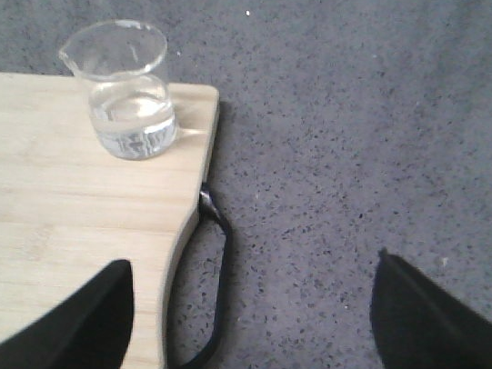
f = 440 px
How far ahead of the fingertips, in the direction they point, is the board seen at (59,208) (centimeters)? 10.6 centimeters.
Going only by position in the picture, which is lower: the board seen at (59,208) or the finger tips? The finger tips.
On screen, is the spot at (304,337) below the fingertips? Yes.
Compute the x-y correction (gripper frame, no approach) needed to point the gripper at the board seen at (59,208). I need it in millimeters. Left by 99 millimeters; down by 27 millimeters.
